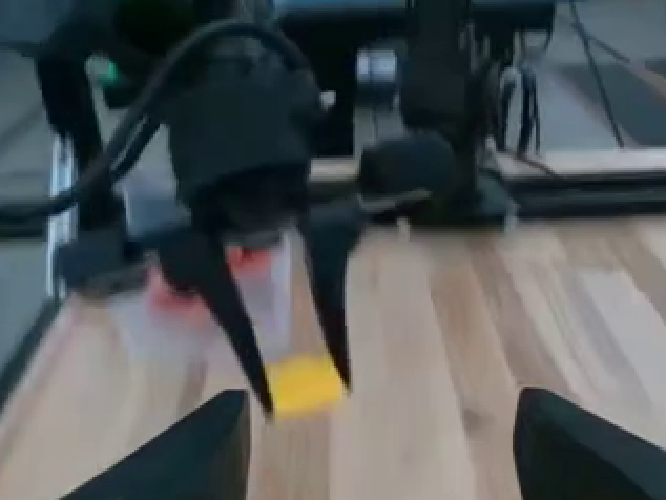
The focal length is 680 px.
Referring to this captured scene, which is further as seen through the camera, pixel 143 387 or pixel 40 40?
pixel 143 387

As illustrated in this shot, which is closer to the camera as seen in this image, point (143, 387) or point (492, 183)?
point (143, 387)

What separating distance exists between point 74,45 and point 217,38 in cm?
6.5

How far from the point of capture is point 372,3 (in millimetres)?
998

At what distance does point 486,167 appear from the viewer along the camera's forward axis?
0.742m

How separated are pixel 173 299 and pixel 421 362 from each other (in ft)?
0.619

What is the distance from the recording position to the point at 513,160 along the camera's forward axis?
2.667 ft

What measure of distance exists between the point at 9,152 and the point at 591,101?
2.929 metres

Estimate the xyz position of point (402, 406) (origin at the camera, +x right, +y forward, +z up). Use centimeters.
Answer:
(4.7, 46.2, -10.8)

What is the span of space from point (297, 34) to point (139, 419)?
728 millimetres

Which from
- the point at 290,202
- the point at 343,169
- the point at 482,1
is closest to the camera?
the point at 290,202

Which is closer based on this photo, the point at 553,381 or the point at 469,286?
the point at 553,381

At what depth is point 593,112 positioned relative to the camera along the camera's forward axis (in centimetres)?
352.9

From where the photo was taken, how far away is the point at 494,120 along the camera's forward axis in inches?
25.70

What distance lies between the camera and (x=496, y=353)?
1.675 ft

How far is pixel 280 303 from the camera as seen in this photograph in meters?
0.523

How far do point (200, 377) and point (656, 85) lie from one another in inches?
161.38

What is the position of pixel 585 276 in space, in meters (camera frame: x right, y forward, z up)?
(0.221, 0.603, -0.024)

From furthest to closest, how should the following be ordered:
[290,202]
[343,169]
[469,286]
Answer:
[343,169], [469,286], [290,202]

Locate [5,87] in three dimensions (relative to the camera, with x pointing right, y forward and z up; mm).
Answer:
(-2036, 4259, 1005)

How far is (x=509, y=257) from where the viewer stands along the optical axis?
635 millimetres

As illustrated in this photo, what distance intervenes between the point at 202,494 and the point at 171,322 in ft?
1.459

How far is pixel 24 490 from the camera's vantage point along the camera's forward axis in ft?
1.331
